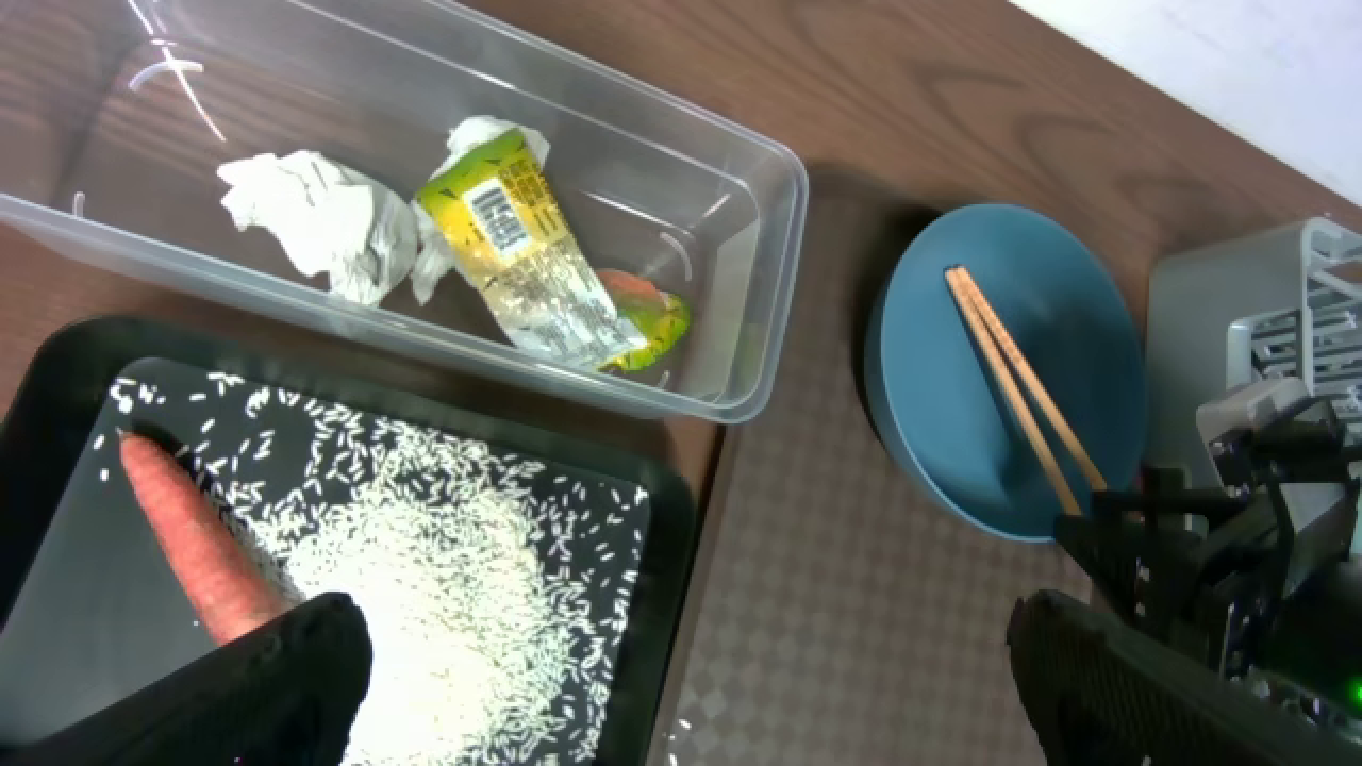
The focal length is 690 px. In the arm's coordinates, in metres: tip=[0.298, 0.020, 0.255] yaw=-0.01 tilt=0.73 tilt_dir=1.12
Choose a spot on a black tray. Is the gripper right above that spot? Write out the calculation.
Black tray: at (52, 479)
Spot straight below the gripper: (491, 547)
Offset right in the picture ≈ -0.178 m
Offset up in the picture ≈ 0.028 m
Picture right, in the arm's axes = (cos(yaw), sin(yaw)) = (cos(-0.01), sin(-0.01)) = (1.000, -0.010)
Picture up, in the arm's axes = (-sin(yaw), cos(yaw)) = (0.010, 1.000)
Move = offset right × picture right + offset up × picture up = -0.178 × (1.000, -0.010) + 0.028 × (0.010, 1.000) = (-0.178, 0.030) m
New position = tip + move = (0.298, 0.020) + (-0.178, 0.030) = (0.120, 0.050) m
Distance to move = √((-0.178)² + 0.030²) = 0.181 m
Lined up (within 0.02 m)? 0.181 ≥ 0.02, so no
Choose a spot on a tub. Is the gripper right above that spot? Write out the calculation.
Tub: at (724, 339)
Spot straight below the gripper: (491, 547)
Offset right in the picture ≈ 0.102 m
Offset up in the picture ≈ 0.103 m
Picture right, in the arm's axes = (cos(yaw), sin(yaw)) = (cos(-0.01), sin(-0.01)) = (1.000, -0.010)
Picture up, in the arm's axes = (-sin(yaw), cos(yaw)) = (0.010, 1.000)
Move = offset right × picture right + offset up × picture up = 0.102 × (1.000, -0.010) + 0.103 × (0.010, 1.000) = (0.103, 0.102) m
New position = tip + move = (0.298, 0.020) + (0.103, 0.102) = (0.401, 0.122) m
Distance to move = √(0.103² + 0.102²) = 0.145 m
Lined up (within 0.02 m)? 0.145 ≥ 0.02, so no
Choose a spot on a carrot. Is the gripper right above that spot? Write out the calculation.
Carrot: at (203, 564)
Spot straight below the gripper: (491, 547)
Offset right in the picture ≈ -0.117 m
Offset up in the picture ≈ -0.006 m
Picture right, in the arm's axes = (cos(yaw), sin(yaw)) = (cos(-0.01), sin(-0.01)) = (1.000, -0.010)
Picture up, in the arm's axes = (-sin(yaw), cos(yaw)) = (0.010, 1.000)
Move = offset right × picture right + offset up × picture up = -0.117 × (1.000, -0.010) + (-0.006) × (0.010, 1.000) = (-0.117, -0.005) m
New position = tip + move = (0.298, 0.020) + (-0.117, -0.005) = (0.181, 0.015) m
Distance to move = √((-0.117)² + (-0.005)²) = 0.117 m
Lined up (within 0.02 m)? 0.117 ≥ 0.02, so no
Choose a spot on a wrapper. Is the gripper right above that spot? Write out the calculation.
Wrapper: at (522, 243)
Spot straight below the gripper: (491, 547)
Offset right in the picture ≈ 0.001 m
Offset up in the picture ≈ 0.137 m
Picture right, in the arm's axes = (cos(yaw), sin(yaw)) = (cos(-0.01), sin(-0.01)) = (1.000, -0.010)
Picture up, in the arm's axes = (-sin(yaw), cos(yaw)) = (0.010, 1.000)
Move = offset right × picture right + offset up × picture up = 0.001 × (1.000, -0.010) + 0.137 × (0.010, 1.000) = (0.002, 0.137) m
New position = tip + move = (0.298, 0.020) + (0.002, 0.137) = (0.300, 0.157) m
Distance to move = √(0.002² + 0.137²) = 0.137 m
Lined up (within 0.02 m)? 0.137 ≥ 0.02, so no
